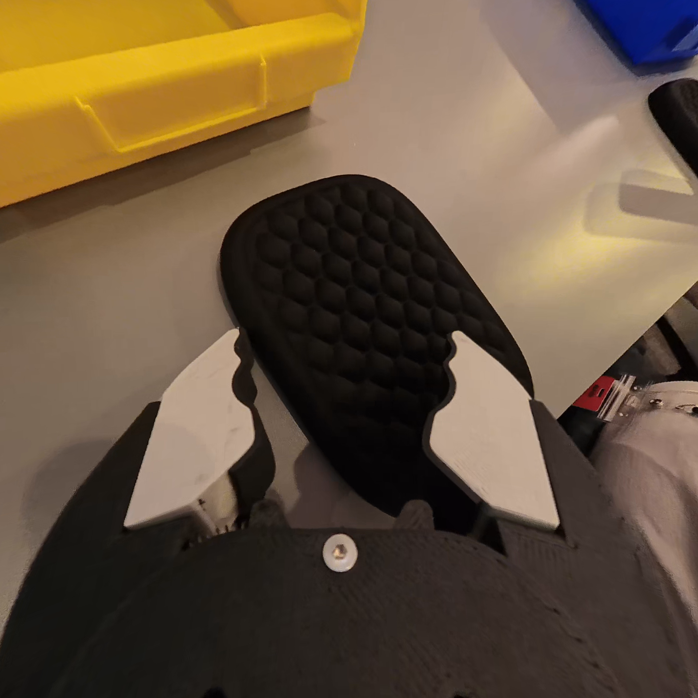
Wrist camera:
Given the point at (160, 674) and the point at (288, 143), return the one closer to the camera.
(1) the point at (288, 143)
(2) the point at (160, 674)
2
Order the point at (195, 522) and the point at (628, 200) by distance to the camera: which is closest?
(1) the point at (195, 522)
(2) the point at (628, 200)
1
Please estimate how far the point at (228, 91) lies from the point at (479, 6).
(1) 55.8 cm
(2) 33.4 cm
2
